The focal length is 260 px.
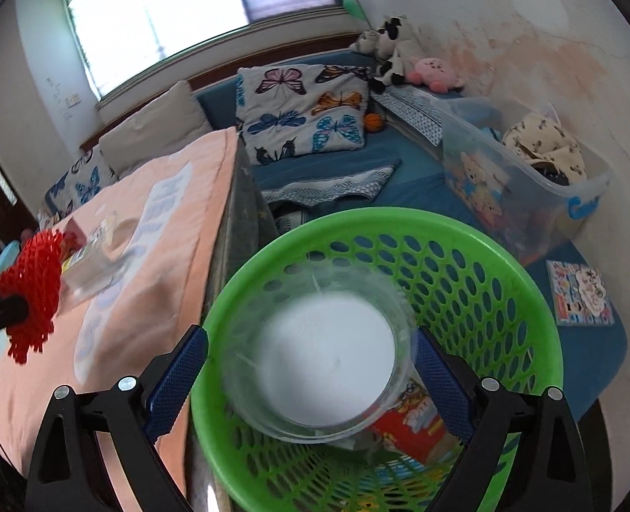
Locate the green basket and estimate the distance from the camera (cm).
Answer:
[534, 296], 15.0 cm

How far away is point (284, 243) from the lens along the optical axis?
8.58 inches

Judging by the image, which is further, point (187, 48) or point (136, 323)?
point (187, 48)

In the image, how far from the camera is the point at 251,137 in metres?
1.018

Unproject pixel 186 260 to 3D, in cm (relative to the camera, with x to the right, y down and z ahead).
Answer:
(-13.1, 0.5, 24.9)

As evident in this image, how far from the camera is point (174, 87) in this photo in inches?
34.89

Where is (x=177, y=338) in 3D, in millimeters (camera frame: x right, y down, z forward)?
(-113, 68, 189)

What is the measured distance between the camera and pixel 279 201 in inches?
30.24

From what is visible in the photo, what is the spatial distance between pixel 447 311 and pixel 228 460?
0.815 feet

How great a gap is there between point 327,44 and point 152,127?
101.6 cm

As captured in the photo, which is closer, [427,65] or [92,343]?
[92,343]

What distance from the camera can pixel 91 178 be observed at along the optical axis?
0.987m

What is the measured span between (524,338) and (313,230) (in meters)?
0.203

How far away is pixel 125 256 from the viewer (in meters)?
0.291

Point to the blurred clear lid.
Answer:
(322, 365)

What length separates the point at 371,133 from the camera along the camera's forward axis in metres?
0.998

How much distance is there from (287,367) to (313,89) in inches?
44.28

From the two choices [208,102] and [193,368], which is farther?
[208,102]

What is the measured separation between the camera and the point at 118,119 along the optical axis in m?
1.157
